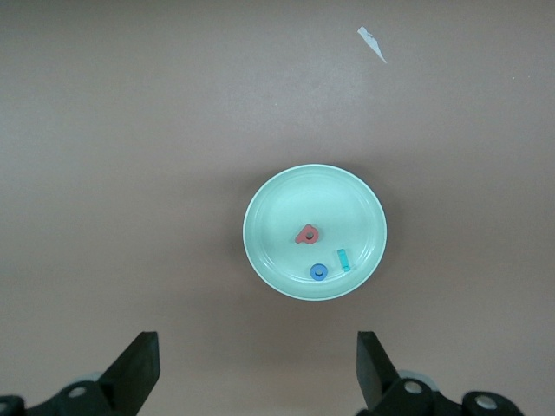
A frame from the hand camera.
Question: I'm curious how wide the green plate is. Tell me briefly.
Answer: Somewhere near 199 mm.

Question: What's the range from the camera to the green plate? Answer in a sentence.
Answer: The camera is 473 mm from the green plate.

